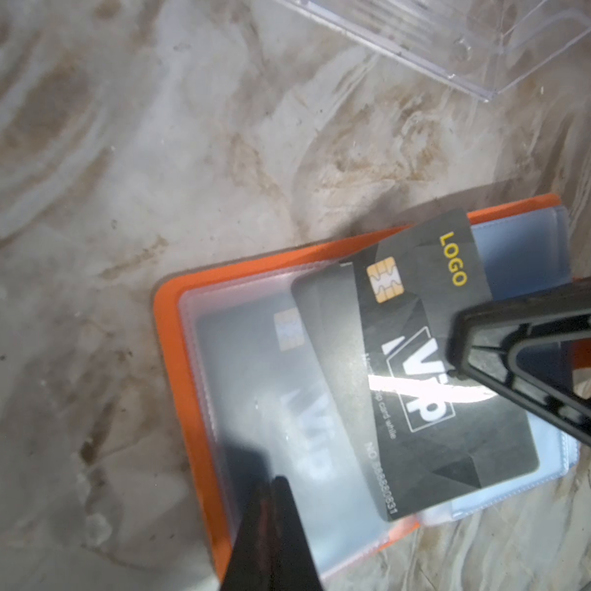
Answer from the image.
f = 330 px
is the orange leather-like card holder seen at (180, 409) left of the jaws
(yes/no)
Yes.
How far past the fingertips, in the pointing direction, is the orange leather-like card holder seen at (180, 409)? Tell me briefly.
0.010 meters.
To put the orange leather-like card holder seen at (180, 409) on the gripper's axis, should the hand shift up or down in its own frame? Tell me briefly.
You'd move up.
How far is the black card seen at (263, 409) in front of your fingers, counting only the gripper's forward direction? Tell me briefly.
0.014 meters along the approach axis.
